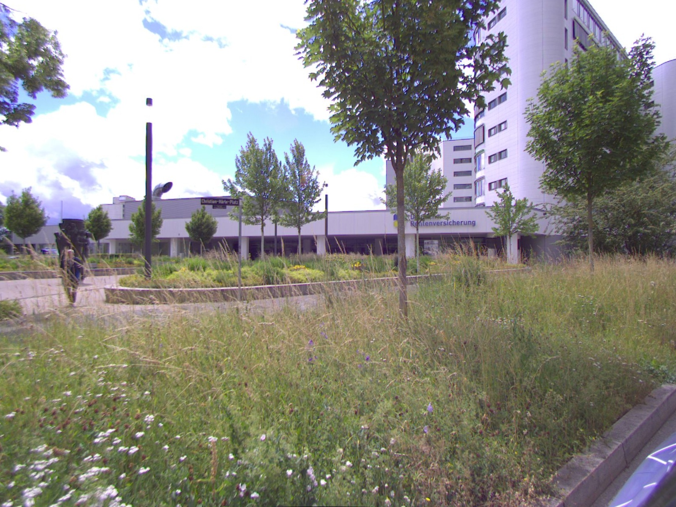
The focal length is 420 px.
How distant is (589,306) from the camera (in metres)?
6.80

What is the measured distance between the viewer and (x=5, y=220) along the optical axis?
29677 mm

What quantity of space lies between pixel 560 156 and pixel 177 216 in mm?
46686

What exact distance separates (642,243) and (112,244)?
5662cm

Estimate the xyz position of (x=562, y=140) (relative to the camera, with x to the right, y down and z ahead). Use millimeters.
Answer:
(6251, -3031, 11877)

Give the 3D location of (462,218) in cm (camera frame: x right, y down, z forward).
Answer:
(1219, -333, 4168)

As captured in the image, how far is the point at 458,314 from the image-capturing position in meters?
7.10

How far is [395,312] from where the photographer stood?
6503mm

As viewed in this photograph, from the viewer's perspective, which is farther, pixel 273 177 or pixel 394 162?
pixel 273 177

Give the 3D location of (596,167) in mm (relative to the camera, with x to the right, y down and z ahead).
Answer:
(6617, -2133, 10967)

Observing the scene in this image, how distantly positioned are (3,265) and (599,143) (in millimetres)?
30511

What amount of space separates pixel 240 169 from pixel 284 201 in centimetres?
276

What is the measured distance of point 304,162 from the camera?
2331 cm

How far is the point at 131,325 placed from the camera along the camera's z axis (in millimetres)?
8050

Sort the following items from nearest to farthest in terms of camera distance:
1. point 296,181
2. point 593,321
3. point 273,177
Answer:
point 593,321
point 273,177
point 296,181

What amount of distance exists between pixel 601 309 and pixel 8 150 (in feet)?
47.7

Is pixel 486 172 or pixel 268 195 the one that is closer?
pixel 268 195

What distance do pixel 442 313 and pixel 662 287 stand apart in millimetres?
4736

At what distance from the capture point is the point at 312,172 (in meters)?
22.8

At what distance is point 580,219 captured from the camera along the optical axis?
19.3m

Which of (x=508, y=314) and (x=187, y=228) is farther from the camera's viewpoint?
(x=187, y=228)

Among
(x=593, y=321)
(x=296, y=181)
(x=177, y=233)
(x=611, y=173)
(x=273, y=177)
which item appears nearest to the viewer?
(x=593, y=321)

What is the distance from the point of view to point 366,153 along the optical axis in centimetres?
633
